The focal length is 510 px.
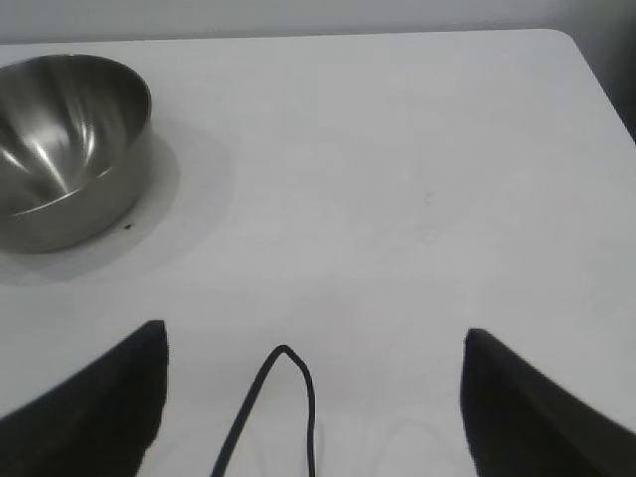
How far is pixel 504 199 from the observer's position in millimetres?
431

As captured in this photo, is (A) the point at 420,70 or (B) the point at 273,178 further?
(A) the point at 420,70

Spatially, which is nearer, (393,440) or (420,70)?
(393,440)

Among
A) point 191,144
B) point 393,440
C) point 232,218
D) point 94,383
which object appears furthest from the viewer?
point 191,144

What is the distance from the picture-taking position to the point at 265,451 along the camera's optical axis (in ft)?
1.00

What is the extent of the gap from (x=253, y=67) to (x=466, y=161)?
27.6 centimetres

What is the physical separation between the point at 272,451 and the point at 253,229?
7.15 inches

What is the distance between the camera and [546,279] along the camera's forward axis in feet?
1.23

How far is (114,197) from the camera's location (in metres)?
0.40

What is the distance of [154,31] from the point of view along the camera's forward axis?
2.222ft

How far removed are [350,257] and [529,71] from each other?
318 mm

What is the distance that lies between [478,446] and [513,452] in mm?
16

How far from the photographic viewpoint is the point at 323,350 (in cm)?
34.6

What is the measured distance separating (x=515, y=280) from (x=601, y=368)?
79 mm

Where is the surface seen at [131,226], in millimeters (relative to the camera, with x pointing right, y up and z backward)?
(-161, 2, -436)

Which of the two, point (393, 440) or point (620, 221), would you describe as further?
point (620, 221)

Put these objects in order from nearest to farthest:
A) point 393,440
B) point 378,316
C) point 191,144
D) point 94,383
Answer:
point 94,383
point 393,440
point 378,316
point 191,144

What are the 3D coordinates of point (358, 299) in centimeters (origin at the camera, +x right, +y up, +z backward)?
(2.7, -5.2, -37.1)

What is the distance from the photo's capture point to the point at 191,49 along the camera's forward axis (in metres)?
0.63

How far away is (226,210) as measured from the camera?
44.2cm

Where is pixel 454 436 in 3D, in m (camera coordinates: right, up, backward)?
(0.078, -0.123, -0.303)

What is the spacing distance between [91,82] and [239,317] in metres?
0.27

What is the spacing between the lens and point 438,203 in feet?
1.42
